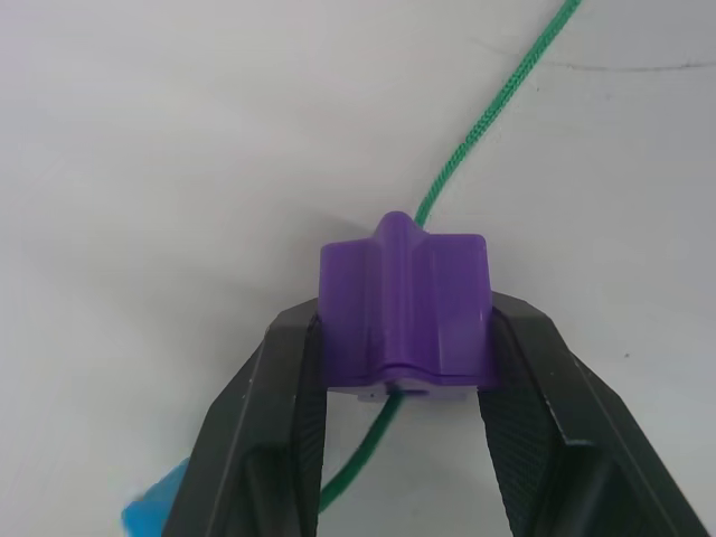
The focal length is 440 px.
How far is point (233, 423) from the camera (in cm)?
6.1
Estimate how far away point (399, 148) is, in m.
0.115
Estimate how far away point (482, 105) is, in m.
0.114
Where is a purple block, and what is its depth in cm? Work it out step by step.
Pixel: (403, 313)
Edge pixels: (319, 302), (490, 302)
Span in the image = 490 - 319 = 171 px
Actual span ≈ 3.1 cm
Depth = focal length * actual span / span in the image = 440 * 3.1 / 171 = 8.0 cm
